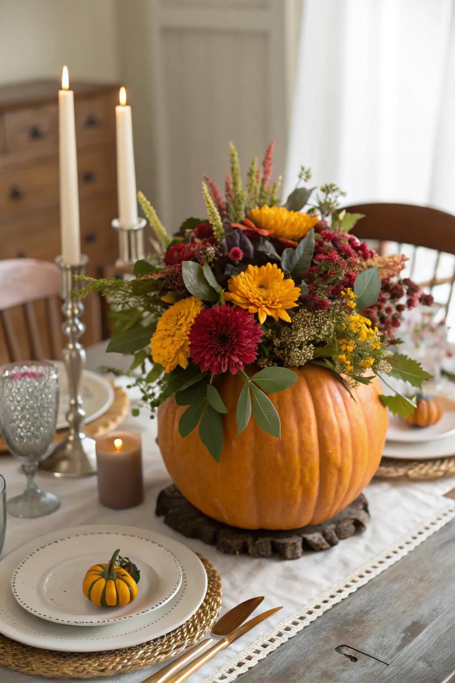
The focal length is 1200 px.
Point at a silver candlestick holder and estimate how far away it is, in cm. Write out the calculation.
Pixel: (74, 365)
Edges: (72, 476), (80, 257)
Size in the image = √((80 − 72)² + (476 − 257)²) = 219 px
Physical size ≈ 29.1 cm
Distance from the camera = focal length × physical size ÷ size in the image = 1200 × 29.1 ÷ 219 = 159.5 cm
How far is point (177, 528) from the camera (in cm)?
142.4
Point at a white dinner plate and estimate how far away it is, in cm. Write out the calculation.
Pixel: (69, 568)
Edges: (11, 584), (180, 569)
Size in the image = √((180 − 11)² + (584 − 569)²) = 170 px
Physical size ≈ 18.4 cm
Distance from the camera = focal length × physical size ÷ size in the image = 1200 × 18.4 ÷ 170 = 129.9 cm
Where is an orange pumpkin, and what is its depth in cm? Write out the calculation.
Pixel: (287, 463)
Edges: (173, 477), (385, 430)
Size in the image = √((385 − 173)² + (477 − 430)²) = 217 px
Physical size ≈ 24.6 cm
Distance from the camera = focal length × physical size ÷ size in the image = 1200 × 24.6 ÷ 217 = 136.0 cm
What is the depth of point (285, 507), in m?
1.36
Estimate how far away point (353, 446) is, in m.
1.37
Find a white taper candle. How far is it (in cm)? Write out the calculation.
Pixel: (68, 174)
Edges: (64, 66), (71, 264)
Size in the image = √((71 − 64)² + (264 − 66)²) = 198 px
Physical size ≈ 25.3 cm
Distance from the camera = focal length × physical size ÷ size in the image = 1200 × 25.3 ÷ 198 = 153.3 cm
